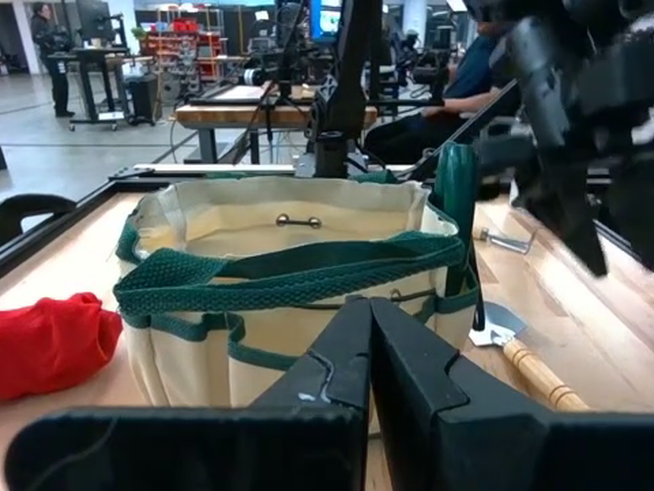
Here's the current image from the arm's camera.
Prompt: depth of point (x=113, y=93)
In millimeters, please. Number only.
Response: 4430

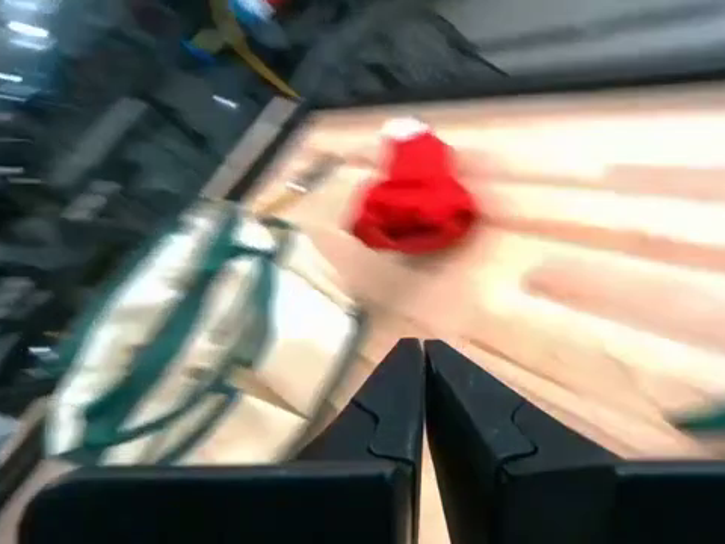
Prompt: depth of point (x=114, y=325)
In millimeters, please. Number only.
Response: 374

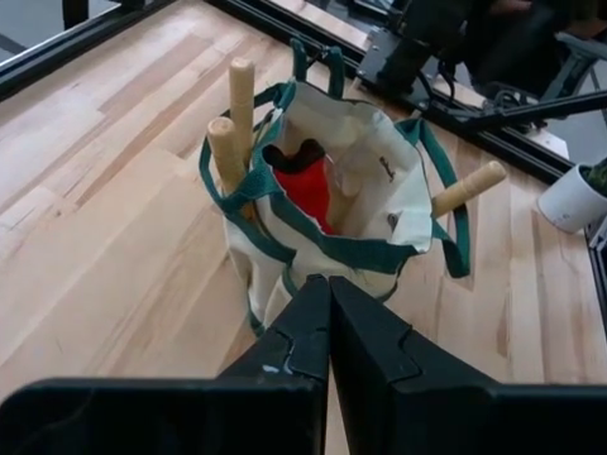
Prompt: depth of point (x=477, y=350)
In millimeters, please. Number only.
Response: 437

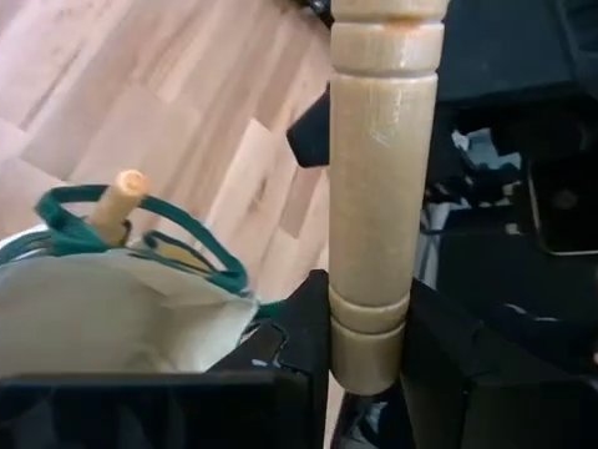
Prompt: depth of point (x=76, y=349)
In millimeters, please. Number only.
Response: 349

